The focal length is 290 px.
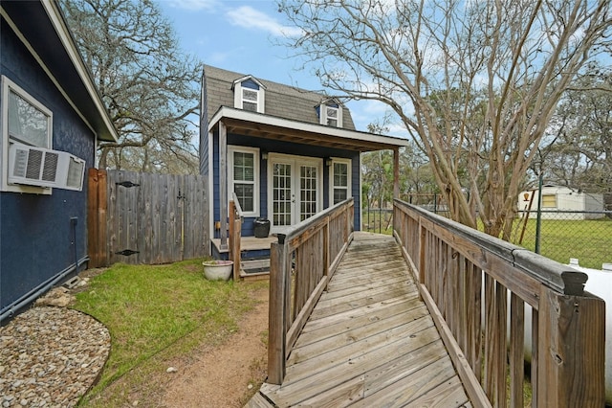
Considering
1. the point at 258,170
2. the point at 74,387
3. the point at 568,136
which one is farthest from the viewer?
the point at 568,136

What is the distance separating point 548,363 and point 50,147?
505 cm

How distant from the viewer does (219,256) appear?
5410 millimetres

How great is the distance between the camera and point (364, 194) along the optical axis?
56.6ft

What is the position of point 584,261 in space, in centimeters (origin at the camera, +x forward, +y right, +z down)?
(615, 598, 124)

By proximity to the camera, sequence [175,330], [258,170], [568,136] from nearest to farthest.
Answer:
[175,330] → [258,170] → [568,136]

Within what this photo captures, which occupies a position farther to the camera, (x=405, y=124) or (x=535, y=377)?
(x=405, y=124)

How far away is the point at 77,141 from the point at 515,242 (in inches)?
377

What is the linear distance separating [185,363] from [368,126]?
50.2 feet

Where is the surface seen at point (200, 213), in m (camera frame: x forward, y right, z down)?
(6.30, -2.32, 0.20)

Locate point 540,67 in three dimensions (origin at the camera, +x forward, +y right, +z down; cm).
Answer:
(492, 403, -234)

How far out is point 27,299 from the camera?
9.61 feet

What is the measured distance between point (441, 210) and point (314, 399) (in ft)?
35.7

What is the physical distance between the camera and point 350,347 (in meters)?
2.32

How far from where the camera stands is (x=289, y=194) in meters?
7.56

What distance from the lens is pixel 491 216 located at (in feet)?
15.7

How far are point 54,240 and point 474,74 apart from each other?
719 cm

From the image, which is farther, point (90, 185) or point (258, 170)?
point (258, 170)

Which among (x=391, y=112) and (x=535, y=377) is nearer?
(x=535, y=377)

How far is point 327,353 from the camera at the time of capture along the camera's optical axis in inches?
87.7

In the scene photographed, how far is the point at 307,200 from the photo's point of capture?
786 cm

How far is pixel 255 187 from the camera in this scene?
702 cm

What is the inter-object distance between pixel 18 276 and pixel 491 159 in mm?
6258
